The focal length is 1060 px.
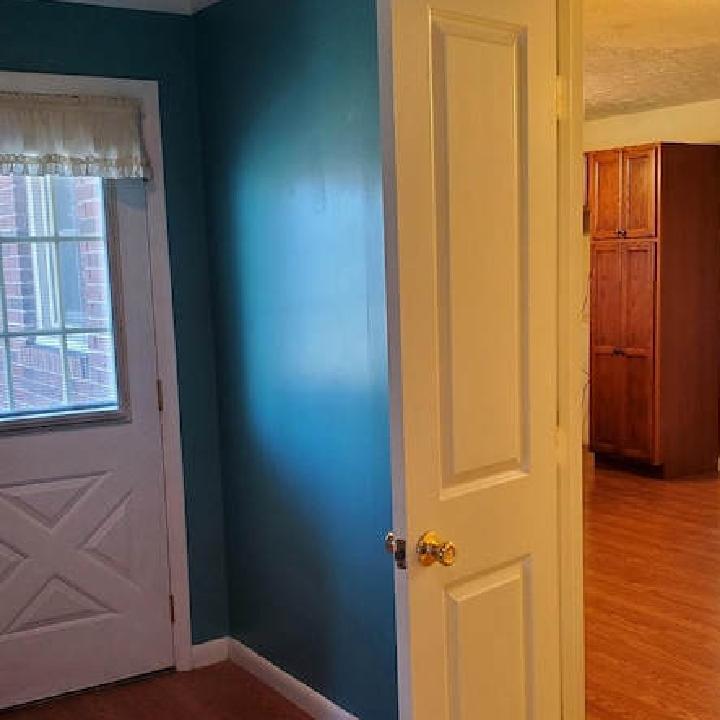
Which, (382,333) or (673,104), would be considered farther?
(673,104)

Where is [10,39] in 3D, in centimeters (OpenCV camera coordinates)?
(-113, -104, 357)

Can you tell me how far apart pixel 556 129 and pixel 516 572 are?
980mm

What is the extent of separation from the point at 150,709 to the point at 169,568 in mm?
544

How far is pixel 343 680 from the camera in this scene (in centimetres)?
335

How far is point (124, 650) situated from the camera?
3924 millimetres

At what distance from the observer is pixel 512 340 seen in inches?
88.9

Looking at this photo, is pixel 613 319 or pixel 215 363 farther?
pixel 613 319

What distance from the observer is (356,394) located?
3.15 metres

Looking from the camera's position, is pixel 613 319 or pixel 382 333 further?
pixel 613 319

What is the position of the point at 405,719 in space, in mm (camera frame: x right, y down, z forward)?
(91, 723, 2093)

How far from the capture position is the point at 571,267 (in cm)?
241

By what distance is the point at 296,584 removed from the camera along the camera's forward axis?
11.8 ft

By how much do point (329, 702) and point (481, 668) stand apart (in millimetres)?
1336

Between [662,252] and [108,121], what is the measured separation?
4064 millimetres

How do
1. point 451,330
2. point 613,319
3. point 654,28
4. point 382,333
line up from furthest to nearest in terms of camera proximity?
point 613,319 → point 654,28 → point 382,333 → point 451,330

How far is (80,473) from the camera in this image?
3.80 metres

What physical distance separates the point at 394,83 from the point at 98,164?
6.47 ft

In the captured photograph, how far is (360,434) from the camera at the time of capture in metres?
3.15

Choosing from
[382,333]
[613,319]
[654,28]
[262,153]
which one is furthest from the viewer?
[613,319]

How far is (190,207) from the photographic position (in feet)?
12.9

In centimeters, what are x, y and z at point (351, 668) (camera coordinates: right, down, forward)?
(-3, 97, 329)

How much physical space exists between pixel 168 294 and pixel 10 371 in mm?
615
